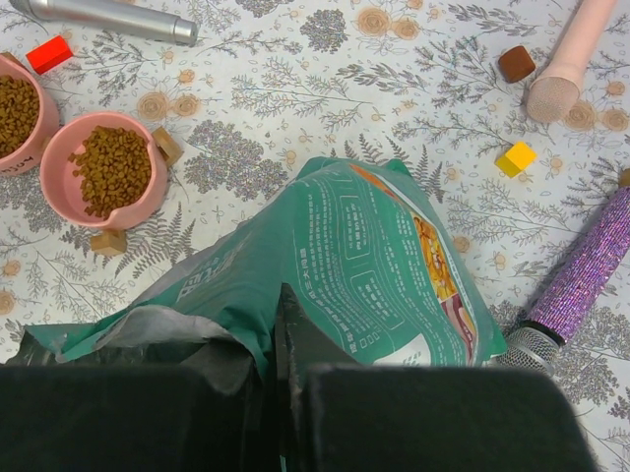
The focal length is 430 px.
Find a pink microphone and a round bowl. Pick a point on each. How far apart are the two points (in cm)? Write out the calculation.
Pink microphone: pixel (557, 86), depth: about 44.8 cm
Round bowl: pixel (58, 182), depth: about 46.4 cm
Offset in the image plane: about 54.7 cm
Depth offset = 46.4 - 44.8 = 1.6 cm
Distance = sqrt(offset in the image plane^2 + depth offset^2) = sqrt(54.7^2 + 1.6^2) = 54.7 cm
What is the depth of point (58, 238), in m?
0.488
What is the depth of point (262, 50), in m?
0.521
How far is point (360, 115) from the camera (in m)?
0.498
